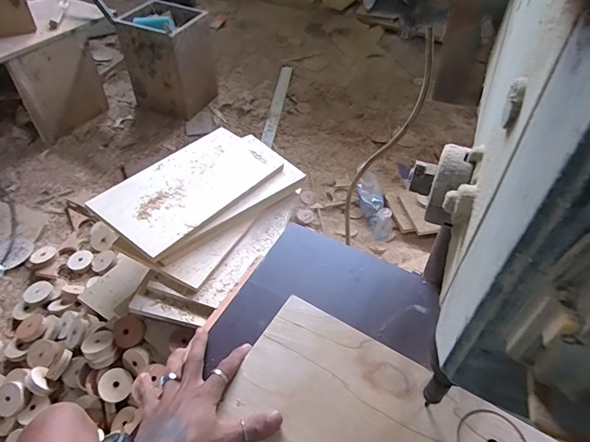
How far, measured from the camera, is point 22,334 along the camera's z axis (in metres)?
0.921

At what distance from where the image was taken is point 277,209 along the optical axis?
1032 millimetres

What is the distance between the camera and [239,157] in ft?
3.511

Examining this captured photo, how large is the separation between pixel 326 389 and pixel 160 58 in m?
1.302

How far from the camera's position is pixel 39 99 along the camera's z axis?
4.250 ft

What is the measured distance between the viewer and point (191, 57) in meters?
1.407

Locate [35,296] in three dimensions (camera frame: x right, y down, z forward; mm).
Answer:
(-641, 188, 981)

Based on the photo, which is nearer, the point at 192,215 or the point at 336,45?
the point at 192,215

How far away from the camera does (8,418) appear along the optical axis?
0.799 meters

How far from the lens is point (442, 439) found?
0.396 m

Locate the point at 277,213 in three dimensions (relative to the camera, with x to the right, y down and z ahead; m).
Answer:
(-0.046, -0.019, 1.030)

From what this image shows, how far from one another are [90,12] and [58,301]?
1052 millimetres

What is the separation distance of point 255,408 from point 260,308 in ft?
0.412

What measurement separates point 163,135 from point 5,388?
0.928m

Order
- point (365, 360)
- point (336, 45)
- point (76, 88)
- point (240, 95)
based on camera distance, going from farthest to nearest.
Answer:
point (336, 45) > point (240, 95) > point (76, 88) > point (365, 360)

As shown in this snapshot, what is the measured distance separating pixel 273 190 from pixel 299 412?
0.668m

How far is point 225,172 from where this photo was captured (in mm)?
1019

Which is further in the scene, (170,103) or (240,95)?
(240,95)

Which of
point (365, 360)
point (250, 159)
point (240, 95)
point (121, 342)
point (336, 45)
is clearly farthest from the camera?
point (336, 45)

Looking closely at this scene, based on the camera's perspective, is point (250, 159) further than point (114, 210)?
Yes

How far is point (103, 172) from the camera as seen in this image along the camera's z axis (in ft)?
4.354

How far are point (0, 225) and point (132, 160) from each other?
0.436 m

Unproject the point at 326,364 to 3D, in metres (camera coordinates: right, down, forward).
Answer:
(0.035, 0.160, 0.448)
